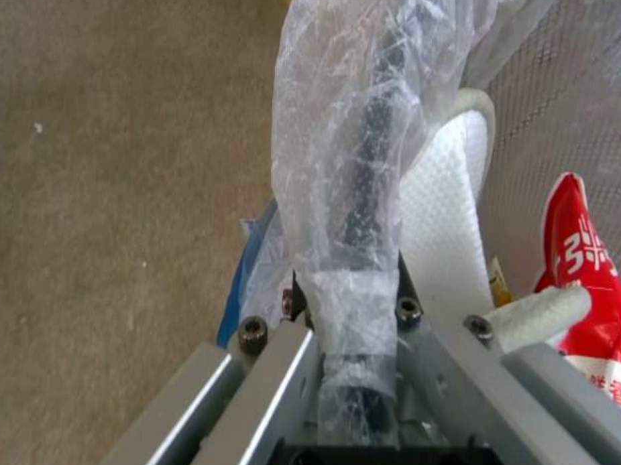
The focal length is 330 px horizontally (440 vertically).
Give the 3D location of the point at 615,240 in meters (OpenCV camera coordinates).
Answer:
(0.179, 0.004, 0.192)

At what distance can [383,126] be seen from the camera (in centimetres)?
9.2

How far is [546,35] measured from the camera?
0.581 ft

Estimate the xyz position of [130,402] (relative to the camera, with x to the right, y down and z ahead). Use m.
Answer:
(-0.200, 0.142, 0.364)

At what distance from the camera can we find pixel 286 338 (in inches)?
3.42

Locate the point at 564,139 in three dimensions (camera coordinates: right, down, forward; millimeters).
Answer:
(152, -42, 196)

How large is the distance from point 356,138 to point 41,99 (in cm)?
60.9

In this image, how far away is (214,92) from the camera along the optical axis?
0.57 m

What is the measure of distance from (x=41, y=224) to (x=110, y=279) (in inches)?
4.47

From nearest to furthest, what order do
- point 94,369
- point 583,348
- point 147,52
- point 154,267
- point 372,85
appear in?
point 372,85 → point 583,348 → point 94,369 → point 154,267 → point 147,52

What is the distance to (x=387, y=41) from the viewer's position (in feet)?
0.30

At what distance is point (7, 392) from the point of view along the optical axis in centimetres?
35.2

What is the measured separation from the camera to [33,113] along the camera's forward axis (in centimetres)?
49.3

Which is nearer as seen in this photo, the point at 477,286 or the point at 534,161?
the point at 477,286

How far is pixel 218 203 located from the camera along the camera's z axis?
48.1 cm

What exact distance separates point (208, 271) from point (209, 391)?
0.38m

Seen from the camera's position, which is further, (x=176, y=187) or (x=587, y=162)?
(x=176, y=187)

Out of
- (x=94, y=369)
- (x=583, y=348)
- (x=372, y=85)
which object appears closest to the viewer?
(x=372, y=85)

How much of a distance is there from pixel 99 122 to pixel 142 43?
14.9 centimetres

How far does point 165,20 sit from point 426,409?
69.5cm

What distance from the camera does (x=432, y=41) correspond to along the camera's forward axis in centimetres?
10.1

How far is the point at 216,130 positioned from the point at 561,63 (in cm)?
45.9

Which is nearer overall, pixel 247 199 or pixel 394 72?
pixel 394 72
